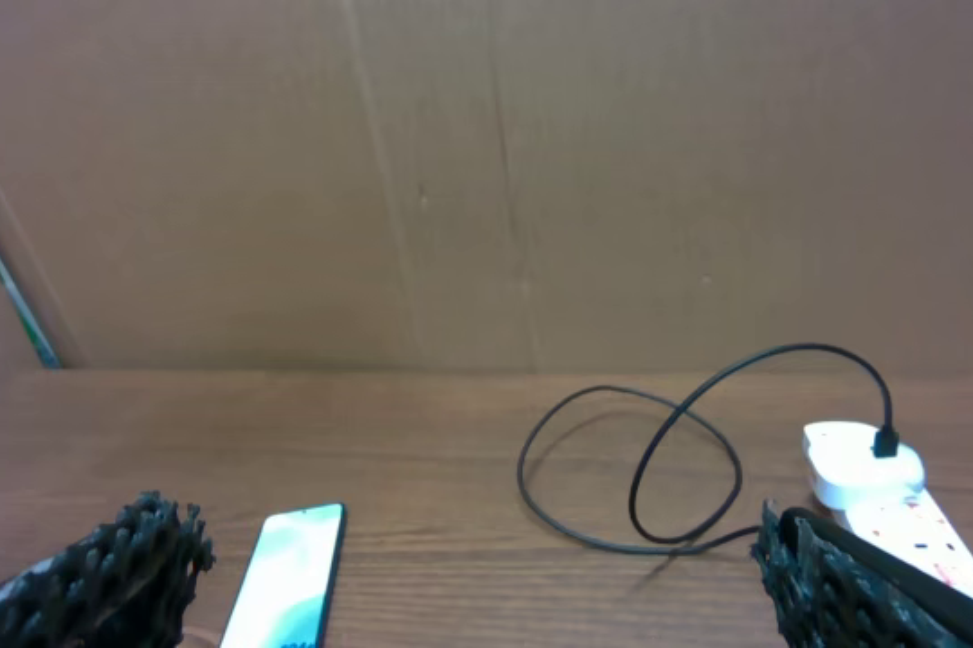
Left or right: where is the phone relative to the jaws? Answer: left
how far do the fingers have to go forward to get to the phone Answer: about 23.4 centimeters
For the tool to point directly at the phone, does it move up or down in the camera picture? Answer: down
